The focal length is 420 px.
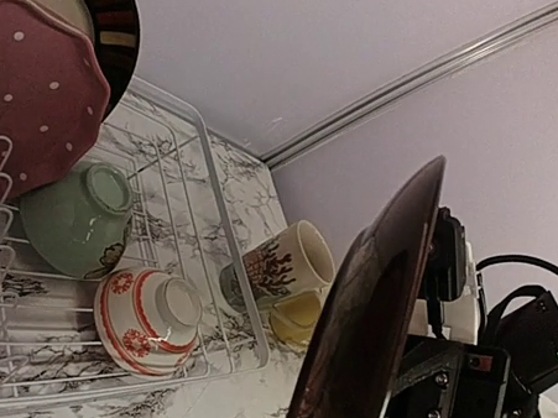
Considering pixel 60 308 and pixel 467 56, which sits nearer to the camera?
pixel 60 308

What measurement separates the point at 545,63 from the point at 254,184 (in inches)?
25.58

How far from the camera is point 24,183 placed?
0.306 meters

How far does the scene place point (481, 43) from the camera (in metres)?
0.751

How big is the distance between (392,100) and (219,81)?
0.375 meters

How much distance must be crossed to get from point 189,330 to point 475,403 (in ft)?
0.803

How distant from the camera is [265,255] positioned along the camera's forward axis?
1.757ft

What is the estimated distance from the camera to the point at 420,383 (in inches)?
7.97

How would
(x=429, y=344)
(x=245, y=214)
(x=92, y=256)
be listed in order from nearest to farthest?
(x=429, y=344) → (x=92, y=256) → (x=245, y=214)

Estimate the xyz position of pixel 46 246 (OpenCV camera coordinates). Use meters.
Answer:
(-0.194, 0.028, 0.310)

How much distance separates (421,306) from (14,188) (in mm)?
326

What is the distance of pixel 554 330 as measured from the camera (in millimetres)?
244

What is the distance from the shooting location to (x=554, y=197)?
2.138ft

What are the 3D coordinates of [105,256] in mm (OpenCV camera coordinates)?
(-152, 40, 343)

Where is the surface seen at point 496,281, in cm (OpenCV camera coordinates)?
(39.7, 12.6, 68.1)

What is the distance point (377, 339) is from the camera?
6.7 cm

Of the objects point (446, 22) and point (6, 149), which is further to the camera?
point (446, 22)

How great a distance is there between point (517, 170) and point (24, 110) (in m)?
0.767

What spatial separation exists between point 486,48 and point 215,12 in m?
0.556

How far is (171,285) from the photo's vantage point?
35.3cm

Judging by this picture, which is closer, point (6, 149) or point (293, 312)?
point (6, 149)

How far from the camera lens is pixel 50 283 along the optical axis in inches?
13.24

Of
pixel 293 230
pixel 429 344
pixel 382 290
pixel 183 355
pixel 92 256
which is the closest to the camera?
pixel 382 290
